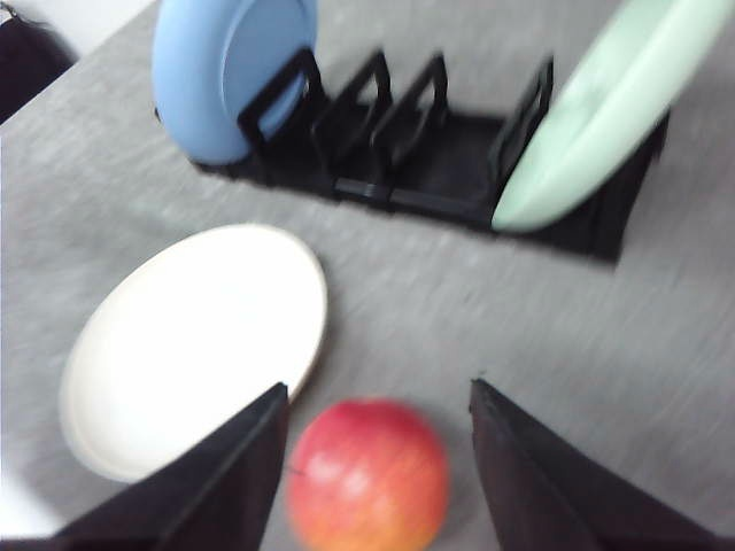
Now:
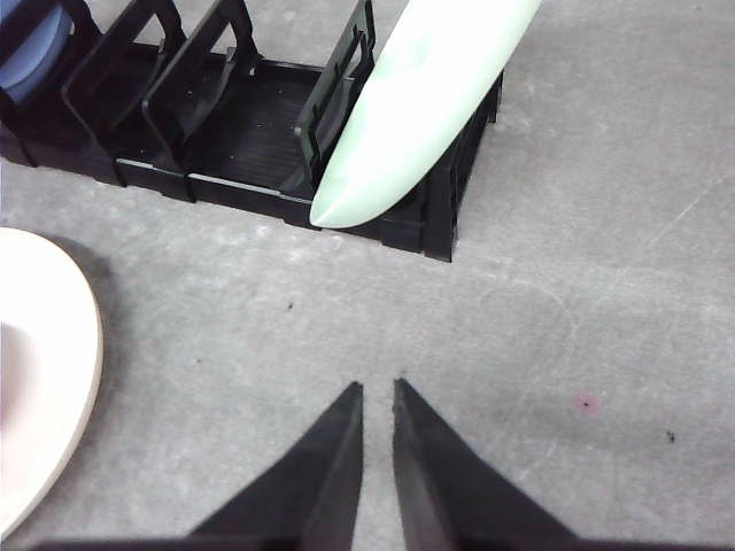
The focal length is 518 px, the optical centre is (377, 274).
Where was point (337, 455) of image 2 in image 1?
on the gripper
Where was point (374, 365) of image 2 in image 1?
[541, 349]
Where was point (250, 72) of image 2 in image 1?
[441, 122]
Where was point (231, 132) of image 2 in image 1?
[422, 166]
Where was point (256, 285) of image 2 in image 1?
[440, 280]
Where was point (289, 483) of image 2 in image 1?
on the gripper
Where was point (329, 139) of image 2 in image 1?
[508, 165]
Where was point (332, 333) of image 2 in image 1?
[504, 321]
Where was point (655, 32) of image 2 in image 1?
out of view
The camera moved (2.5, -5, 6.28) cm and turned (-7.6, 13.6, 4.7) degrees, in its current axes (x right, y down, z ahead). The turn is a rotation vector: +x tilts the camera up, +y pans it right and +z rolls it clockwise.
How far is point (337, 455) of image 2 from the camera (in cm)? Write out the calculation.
In image 1: it moves with the camera, so can't triangulate
Depth: about 8.8 cm
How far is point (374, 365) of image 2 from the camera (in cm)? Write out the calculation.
In image 1: (541, 349)
Lens distortion: small
With the camera's turn undone = (541, 349) rotated by (7.6, -13.6, -4.7) degrees = (415, 270)
Shift in y = 270 - 365 = -95 px
Pixels from centre = 270 - 274 = -4 px
Depth = (focal length * move down - pixels from centre * move ahead) / shift = (518 * (-5) - (-4) * 6.28) / (-95) = (-2590 - (-25.12)) / (-95) = -2564.88 / (-95) = 27.0 cm
